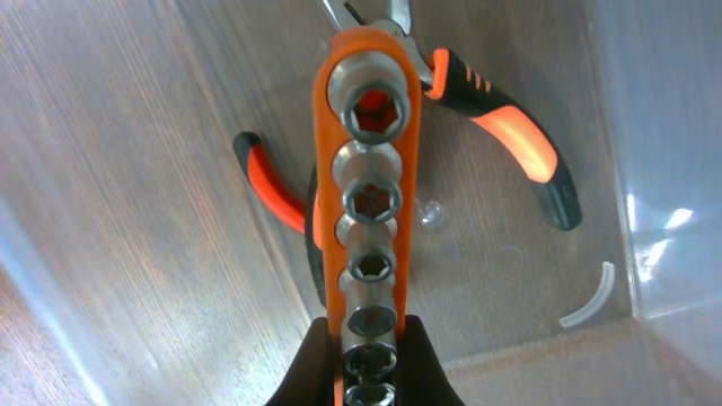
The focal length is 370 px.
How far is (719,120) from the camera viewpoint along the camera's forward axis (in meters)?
0.154

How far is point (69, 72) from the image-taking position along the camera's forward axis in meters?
0.169

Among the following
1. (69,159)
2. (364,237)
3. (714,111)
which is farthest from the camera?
(69,159)

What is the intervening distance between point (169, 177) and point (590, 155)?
19.6 cm

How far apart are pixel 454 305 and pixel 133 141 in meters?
0.178

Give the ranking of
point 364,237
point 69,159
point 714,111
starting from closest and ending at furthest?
point 364,237, point 714,111, point 69,159

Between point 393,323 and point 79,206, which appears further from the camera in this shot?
point 79,206

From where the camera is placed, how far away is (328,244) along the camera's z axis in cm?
7.3

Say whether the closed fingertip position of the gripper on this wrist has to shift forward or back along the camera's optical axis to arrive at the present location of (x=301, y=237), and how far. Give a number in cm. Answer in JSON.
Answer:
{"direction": "forward", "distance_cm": 8.7}

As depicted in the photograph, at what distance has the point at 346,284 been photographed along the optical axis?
0.072 meters

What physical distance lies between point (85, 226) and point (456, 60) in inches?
7.84

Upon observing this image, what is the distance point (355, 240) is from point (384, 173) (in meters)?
0.014

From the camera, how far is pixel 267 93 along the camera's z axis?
0.164m

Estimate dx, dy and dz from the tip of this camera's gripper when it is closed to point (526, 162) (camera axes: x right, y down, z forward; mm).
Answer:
(68, -50, 51)

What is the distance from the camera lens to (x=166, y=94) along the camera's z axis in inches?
6.61

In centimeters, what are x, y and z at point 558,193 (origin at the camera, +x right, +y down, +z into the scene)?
(8.3, -0.3, 14.9)

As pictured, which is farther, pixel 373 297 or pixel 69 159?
pixel 69 159

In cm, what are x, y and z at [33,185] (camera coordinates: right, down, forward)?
(-16.7, -0.8, 18.7)

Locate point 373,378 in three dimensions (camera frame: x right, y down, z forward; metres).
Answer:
(0.003, 0.035, 0.072)

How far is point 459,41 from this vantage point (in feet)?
0.499

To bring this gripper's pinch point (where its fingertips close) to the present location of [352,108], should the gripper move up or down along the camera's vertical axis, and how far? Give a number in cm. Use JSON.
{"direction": "up", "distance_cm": 5.0}

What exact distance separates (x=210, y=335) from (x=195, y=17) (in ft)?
0.531

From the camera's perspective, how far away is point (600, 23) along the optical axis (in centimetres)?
14.6

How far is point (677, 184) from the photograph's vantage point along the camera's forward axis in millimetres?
162

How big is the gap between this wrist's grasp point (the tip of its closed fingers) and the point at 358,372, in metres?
0.023

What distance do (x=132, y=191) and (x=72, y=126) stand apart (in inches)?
1.60
